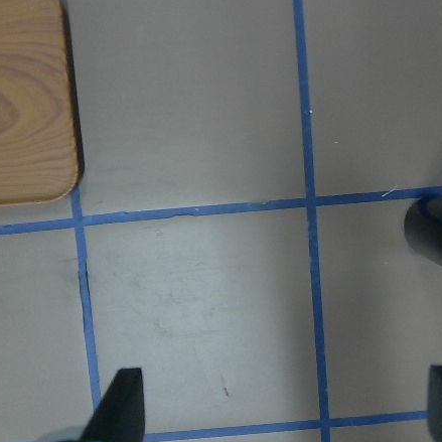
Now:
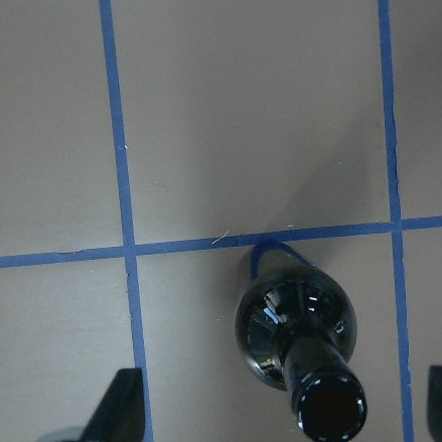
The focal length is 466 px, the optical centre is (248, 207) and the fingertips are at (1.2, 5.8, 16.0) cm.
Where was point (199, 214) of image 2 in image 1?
[371, 171]
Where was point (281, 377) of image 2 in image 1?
out of view
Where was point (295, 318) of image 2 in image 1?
out of view
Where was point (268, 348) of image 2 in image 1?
out of view
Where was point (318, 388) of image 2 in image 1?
out of view
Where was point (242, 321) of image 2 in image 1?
out of view
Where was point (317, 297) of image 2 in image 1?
out of view
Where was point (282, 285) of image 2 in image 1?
out of view
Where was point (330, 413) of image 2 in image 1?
out of view
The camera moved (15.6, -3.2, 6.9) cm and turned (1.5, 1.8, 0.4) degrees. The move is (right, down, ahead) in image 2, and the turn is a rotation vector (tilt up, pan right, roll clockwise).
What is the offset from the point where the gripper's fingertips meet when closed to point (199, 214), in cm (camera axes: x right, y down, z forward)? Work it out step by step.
Match in image 1: (371, 171)
Lens distortion: small
With the camera's turn undone = (371, 171) rotated by (-1.5, -1.8, -0.4) degrees = (355, 183)
Parallax in x = 355 - 199 = 156 px
Pixels from centre = 355 - 248 = 107 px
Depth = (focal length · move right - pixels from centre · move ahead) / parallax = (466 · 15.6 - 107 · 6.9) / 156 = (7269.6 - 738.3) / 156 = 6531.3 / 156 = 41.9 cm
Right of the camera = (x - centre x) · depth / focal length = (199 - 248) · 41.9 / 466 = -4.4 cm
Down from the camera = (y - centre y) · depth / focal length = (214 - 207) · 41.9 / 466 = 0.6 cm
From the fingertips = (right, down, depth) - fingertips = (-4.4, 0.6, 41.9) - (1.2, 5.8, 16.0) = (-5.6, -5.2, 25.9) cm
Would closing now pinch that exact spot? no
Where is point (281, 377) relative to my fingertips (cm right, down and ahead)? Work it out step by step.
Match in image 1: out of view, so can't triangulate
Estimated depth ≈ 25.3 cm
Right of the camera = (x - centre x) · depth / focal length = (281 - 248) · 25.3 / 466 = 1.8 cm
Down from the camera = (y - centre y) · depth / focal length = (377 - 207) · 25.3 / 466 = 9.2 cm
From the fingertips = (right, down, depth) - fingertips = (1.8, 9.2, 25.3) - (1.2, 5.8, 16.0) = (0.6, 3.4, 9.3) cm
Would closing now pinch that exact spot? no
